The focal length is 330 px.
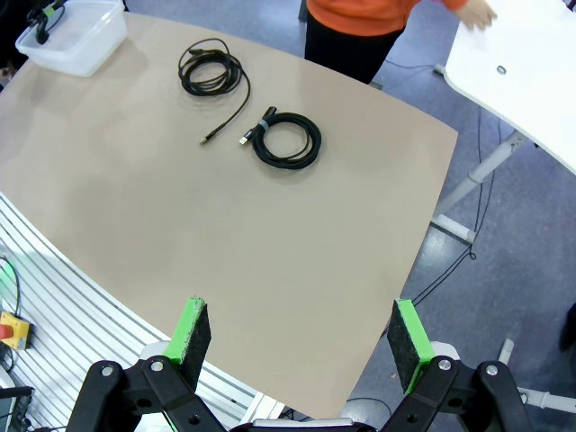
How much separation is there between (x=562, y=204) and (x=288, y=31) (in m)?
2.035

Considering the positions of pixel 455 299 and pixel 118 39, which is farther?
pixel 455 299

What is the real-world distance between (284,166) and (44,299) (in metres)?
0.665

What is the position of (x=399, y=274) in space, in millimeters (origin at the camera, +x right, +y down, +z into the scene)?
(179, 83, 510)

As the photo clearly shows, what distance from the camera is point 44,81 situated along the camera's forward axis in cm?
65.8

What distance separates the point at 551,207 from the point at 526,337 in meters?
0.771

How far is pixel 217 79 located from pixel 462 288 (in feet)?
4.428

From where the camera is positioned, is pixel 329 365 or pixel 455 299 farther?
pixel 455 299

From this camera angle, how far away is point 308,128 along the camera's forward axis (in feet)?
1.879

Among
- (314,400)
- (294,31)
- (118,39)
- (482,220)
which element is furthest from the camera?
(294,31)

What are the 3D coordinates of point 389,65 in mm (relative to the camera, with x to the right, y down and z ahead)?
(602, -956, 1756)

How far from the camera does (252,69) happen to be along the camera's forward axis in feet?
2.089

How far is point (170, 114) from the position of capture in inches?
23.80

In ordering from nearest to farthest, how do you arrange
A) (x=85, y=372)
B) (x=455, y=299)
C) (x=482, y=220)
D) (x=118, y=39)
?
(x=85, y=372), (x=118, y=39), (x=455, y=299), (x=482, y=220)

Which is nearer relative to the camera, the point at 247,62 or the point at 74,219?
the point at 74,219

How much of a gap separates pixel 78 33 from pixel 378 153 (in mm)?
889

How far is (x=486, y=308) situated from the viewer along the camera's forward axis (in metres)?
1.330

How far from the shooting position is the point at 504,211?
146.4 centimetres

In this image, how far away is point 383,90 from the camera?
170.0 centimetres

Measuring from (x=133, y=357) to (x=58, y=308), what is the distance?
23.9cm

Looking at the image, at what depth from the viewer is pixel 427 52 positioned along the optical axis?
70.68 inches

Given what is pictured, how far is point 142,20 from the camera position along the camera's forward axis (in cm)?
71.0

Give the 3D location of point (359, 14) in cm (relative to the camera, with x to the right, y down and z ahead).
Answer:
(16.0, -47.6, 63.0)
